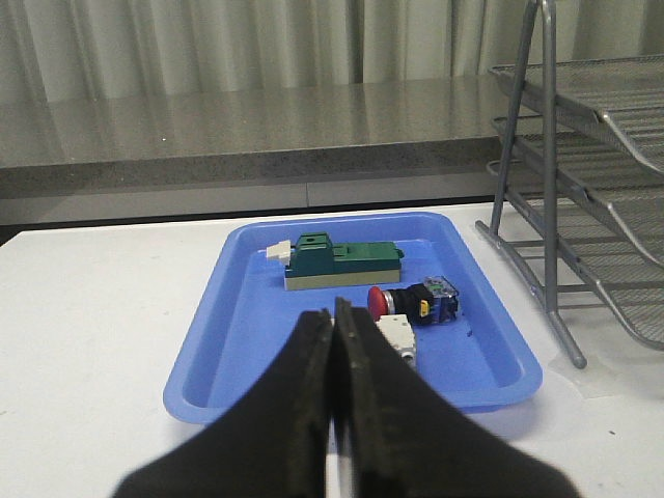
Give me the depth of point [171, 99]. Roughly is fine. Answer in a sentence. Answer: In camera coordinates, point [171, 99] has a depth of 112 centimetres.
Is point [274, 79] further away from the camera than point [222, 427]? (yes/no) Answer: yes
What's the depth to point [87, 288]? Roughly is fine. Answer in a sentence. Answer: Point [87, 288] lies at roughly 56 centimetres from the camera.
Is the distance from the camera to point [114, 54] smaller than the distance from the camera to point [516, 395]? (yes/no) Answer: no
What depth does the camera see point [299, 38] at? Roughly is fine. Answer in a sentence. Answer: The camera's distance to point [299, 38] comes out to 109 centimetres.
